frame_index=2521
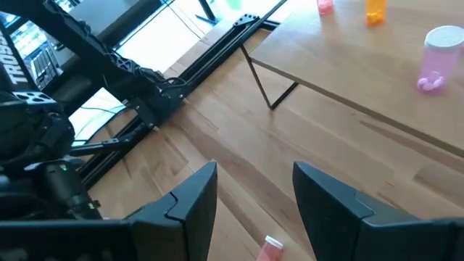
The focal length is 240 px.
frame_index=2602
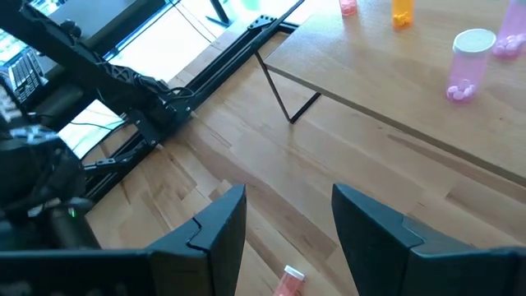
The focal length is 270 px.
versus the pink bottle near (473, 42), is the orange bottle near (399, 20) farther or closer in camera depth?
Farther

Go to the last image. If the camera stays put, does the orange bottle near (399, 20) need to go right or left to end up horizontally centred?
Left

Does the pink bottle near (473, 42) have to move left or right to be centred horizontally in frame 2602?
Left

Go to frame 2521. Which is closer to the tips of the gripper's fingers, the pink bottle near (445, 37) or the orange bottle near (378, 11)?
The pink bottle

